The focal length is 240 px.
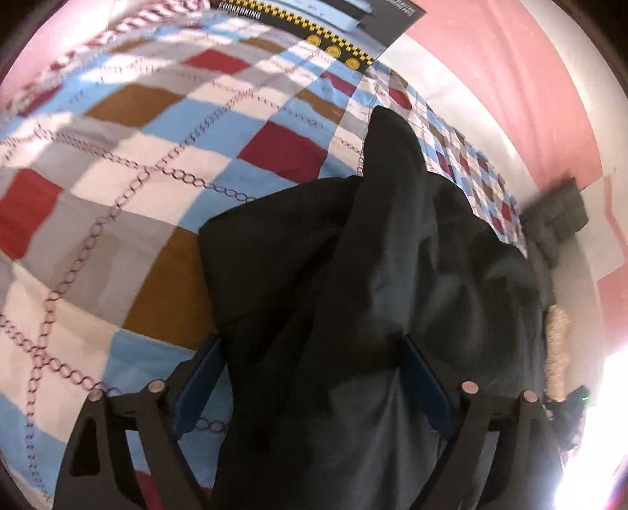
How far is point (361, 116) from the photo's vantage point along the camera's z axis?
32.8cm

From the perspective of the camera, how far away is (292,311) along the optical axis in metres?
0.116

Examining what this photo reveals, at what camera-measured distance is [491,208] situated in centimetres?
59.9

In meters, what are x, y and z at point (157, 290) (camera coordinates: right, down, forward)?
(-0.081, 0.012, 0.110)

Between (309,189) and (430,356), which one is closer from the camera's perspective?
(430,356)

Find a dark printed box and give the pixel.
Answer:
[334,28]

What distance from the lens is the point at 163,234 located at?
121 mm

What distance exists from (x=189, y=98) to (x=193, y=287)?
0.616 ft

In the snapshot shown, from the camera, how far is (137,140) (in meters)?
0.128

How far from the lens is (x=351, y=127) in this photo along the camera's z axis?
29.2 cm

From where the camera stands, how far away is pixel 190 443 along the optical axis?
0.286ft

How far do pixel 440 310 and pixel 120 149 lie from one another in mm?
246

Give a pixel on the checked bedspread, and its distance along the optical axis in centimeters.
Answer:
(156, 165), 13.3 centimeters

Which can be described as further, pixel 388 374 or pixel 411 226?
pixel 411 226

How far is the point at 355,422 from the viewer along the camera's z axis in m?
0.078

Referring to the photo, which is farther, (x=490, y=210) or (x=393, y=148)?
(x=490, y=210)

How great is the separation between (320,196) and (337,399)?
0.387 feet

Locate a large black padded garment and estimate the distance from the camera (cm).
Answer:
(353, 255), 10.3 cm

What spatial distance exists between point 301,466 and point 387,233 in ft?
0.345

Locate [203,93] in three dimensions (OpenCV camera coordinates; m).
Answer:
(-0.107, -0.178, 0.178)
